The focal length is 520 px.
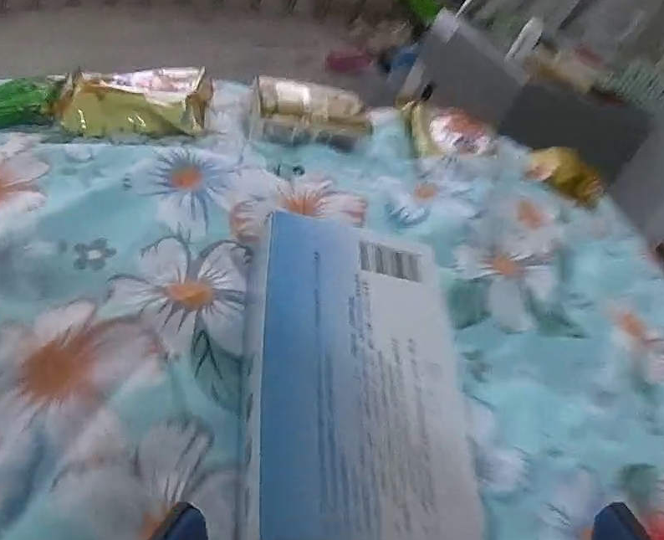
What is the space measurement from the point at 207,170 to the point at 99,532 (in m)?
0.179

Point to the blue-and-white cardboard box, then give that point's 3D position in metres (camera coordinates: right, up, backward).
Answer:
(360, 398), at (0.008, -0.038, -0.150)

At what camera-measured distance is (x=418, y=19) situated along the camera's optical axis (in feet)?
4.467

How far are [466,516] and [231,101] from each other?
0.304m

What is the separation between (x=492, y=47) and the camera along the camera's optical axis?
101.1 cm

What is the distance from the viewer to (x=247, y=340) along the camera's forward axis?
0.183 m

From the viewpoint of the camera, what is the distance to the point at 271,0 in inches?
76.15

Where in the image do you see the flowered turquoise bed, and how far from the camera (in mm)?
(1,365), 155 mm

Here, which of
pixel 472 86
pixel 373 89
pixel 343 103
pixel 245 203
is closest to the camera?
pixel 245 203

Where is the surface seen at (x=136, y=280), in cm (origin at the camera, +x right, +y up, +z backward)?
(-7.9, -0.2, -19.8)

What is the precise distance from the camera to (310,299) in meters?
0.173

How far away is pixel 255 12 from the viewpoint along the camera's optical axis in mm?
1914

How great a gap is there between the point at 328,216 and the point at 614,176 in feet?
4.325

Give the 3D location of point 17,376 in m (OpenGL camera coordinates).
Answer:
(-0.112, -0.031, -0.154)

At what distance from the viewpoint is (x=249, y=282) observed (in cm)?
21.0

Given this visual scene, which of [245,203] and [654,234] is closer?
[245,203]

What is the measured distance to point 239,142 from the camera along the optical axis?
293mm

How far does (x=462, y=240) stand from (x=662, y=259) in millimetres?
1382

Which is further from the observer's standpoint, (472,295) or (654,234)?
(654,234)
